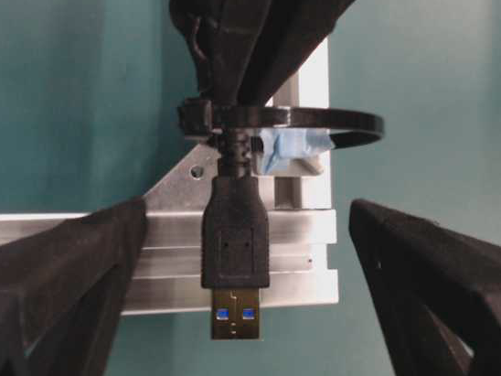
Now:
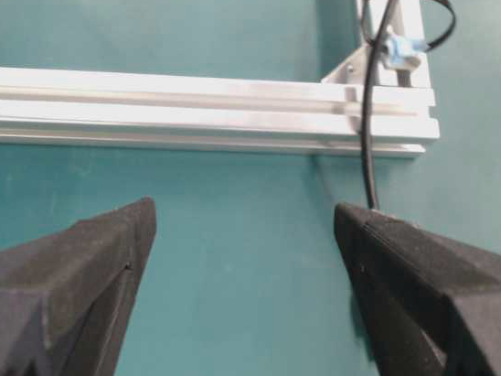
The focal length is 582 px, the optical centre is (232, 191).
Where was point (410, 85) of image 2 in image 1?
[299, 203]
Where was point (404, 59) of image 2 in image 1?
[291, 162]
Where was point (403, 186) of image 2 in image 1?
[282, 342]
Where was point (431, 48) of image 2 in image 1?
[338, 146]
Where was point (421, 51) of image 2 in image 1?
[323, 150]
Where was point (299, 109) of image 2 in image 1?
hidden
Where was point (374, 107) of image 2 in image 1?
hidden
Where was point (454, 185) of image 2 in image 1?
[361, 333]
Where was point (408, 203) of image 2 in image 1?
[286, 371]
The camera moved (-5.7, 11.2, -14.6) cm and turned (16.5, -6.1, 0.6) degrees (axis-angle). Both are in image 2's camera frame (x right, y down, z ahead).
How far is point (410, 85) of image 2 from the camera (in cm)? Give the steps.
Same point in image 1: (299, 203)
Lens distortion: small
Without the rotation = (299, 203) rotated by (-16.5, 6.1, -0.6) degrees = (369, 377)
Parallax in y = 377 - 85 = 292 px
Pixels from centre = 377 - 191 = 186 px
Depth = (focal length * move down - pixels from centre * move ahead) / parallax = (582 * 11.2 - 186 * (-14.6)) / 292 = (6518.4 - (-2715.6)) / 292 = 9234 / 292 = 31.6 cm
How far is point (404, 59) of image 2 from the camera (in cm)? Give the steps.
Same point in image 1: (291, 162)
Lens distortion: small
Without the rotation = (291, 162) rotated by (-16.5, 6.1, -0.6) degrees = (358, 332)
Parallax in y = 332 - 59 = 273 px
Pixels from centre = 332 - 191 = 141 px
Depth = (focal length * move down - pixels from centre * move ahead) / parallax = (582 * 11.2 - 141 * (-14.6)) / 273 = (6518.4 - (-2058.6)) / 273 = 8577 / 273 = 31.4 cm
